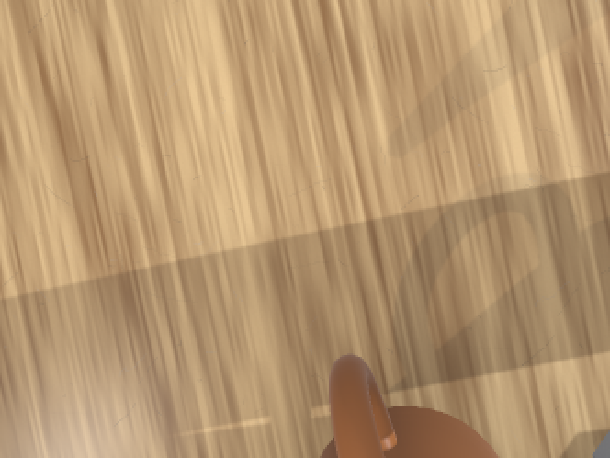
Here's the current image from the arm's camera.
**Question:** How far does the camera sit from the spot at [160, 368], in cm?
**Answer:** 23.0 cm

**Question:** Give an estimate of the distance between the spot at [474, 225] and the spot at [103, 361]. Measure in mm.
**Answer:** 143 mm

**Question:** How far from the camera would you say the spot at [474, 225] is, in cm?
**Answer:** 21.8 cm

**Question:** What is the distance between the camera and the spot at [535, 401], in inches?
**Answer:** 8.8 in

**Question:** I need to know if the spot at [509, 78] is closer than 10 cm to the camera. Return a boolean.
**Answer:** false

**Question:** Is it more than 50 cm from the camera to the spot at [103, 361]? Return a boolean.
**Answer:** false

